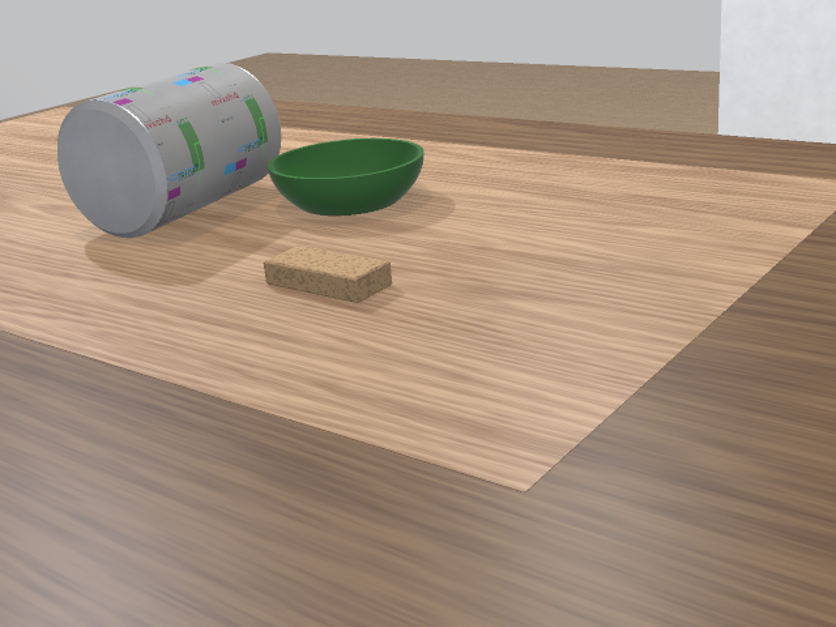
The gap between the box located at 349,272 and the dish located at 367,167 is 2.6 inches.
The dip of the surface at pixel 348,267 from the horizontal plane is 0 deg.
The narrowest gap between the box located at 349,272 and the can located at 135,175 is 3.5 inches.
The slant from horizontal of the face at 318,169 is 57 deg.
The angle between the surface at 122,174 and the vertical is 0 deg.
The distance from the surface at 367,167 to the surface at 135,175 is 5.6 inches.
